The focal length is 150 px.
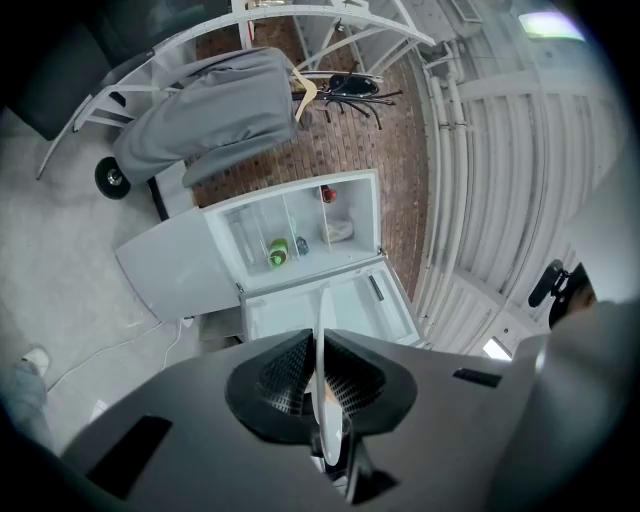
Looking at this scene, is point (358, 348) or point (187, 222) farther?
point (187, 222)

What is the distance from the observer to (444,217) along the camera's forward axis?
1253 millimetres

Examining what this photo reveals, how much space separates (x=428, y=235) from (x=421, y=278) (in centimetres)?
63.7

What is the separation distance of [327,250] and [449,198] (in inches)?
53.55

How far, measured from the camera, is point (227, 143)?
52.7 cm

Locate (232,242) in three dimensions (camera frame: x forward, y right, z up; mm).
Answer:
(744, -455, 75)

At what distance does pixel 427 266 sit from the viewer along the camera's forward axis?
66.29 inches

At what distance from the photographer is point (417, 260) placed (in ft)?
5.745

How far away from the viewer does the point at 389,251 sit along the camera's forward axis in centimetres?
155.9

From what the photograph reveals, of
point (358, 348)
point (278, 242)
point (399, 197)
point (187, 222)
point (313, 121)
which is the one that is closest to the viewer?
point (358, 348)

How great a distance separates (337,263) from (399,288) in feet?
1.155

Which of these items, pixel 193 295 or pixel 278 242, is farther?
pixel 278 242

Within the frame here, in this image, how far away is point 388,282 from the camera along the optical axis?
71.0cm

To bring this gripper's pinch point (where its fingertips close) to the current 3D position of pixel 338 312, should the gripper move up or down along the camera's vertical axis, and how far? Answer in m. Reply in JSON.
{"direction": "down", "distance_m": 0.201}

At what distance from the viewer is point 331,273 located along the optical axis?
74.8cm

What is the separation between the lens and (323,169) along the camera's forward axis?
1078 millimetres

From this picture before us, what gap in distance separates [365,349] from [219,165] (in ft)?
2.755

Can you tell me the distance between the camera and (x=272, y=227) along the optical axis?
3.501 ft

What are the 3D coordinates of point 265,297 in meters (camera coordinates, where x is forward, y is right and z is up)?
(0.694, -0.251, -0.198)

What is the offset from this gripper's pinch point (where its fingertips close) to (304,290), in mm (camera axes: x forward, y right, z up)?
(593, -70, -108)

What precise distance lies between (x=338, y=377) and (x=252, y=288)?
0.777 meters

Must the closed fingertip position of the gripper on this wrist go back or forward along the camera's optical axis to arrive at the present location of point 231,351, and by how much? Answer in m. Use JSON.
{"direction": "back", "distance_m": 0.042}

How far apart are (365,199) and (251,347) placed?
82.2 cm

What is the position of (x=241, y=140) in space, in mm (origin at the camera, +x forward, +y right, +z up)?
(539, -343, 524)

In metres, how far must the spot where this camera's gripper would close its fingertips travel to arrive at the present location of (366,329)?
0.603

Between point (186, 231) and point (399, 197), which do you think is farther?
point (399, 197)

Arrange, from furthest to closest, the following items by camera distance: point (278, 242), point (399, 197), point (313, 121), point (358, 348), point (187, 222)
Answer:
point (399, 197) → point (278, 242) → point (313, 121) → point (187, 222) → point (358, 348)
